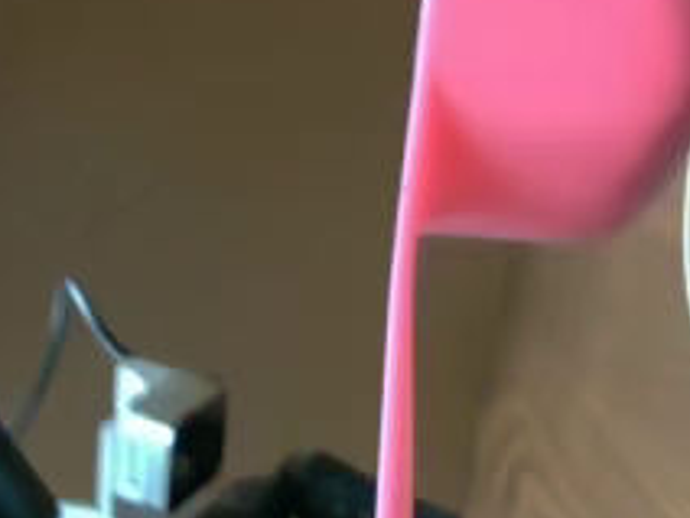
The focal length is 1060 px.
**Question:** What is the distance between the camera and the point at [196, 408]? Report lengths in centimeters. Round it. Digits only.
**Answer:** 40

**Question:** Estimate the distance from the camera to the point at [262, 245]. Report lengths in centimeters. Round it. Digits only.
**Answer:** 106

**Question:** Based on this photo, what's the distance between the point at [66, 112] and the point at [262, 245]? Report lengths in centimeters. Round it. Digits only.
**Answer:** 23

**Question:** How far into the scene is the point at [69, 131], counting from the camera? Report lengths in centimeters. Round it. Digits only.
**Answer:** 104

**Question:** Which is more close to camera, the point at [538, 324] or the point at [304, 350]?
**Answer:** point at [538, 324]

